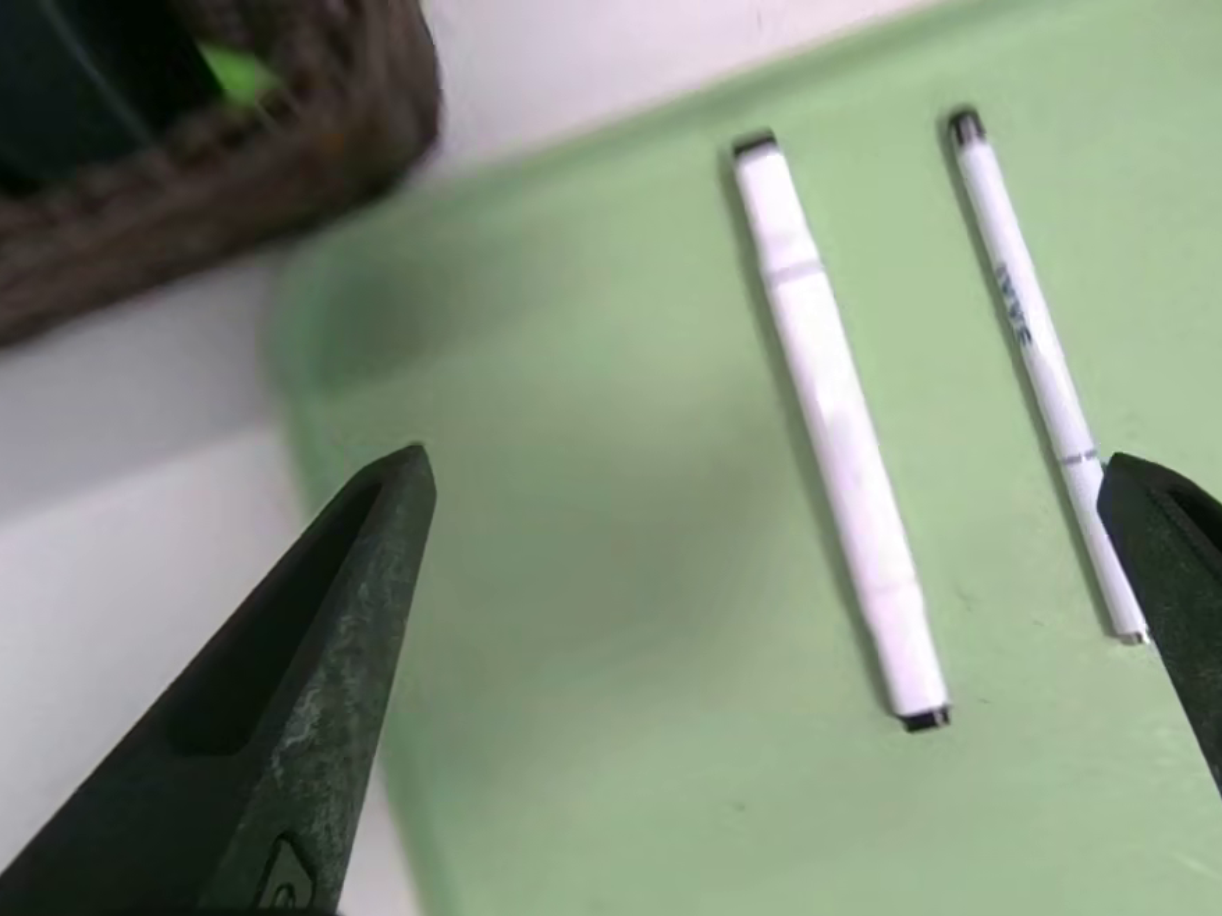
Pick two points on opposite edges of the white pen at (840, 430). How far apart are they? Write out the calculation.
Physical size: about 15.3 cm
Endpoints: (753, 136), (929, 728)
Size in the image = sqrt((929 - 753)^2 + (728 - 136)^2) = 618 px
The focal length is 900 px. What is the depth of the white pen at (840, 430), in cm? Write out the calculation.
Depth = focal length * physical size / size in the image = 900 * 15.3 / 618 = 22.3 cm
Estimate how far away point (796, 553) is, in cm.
23.2
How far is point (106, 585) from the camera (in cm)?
25.9
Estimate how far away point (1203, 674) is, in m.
0.10
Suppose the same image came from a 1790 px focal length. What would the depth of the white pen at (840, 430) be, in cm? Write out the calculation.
Depth = focal length * physical size / size in the image = 1790 * 15.3 / 618 = 44.3 cm
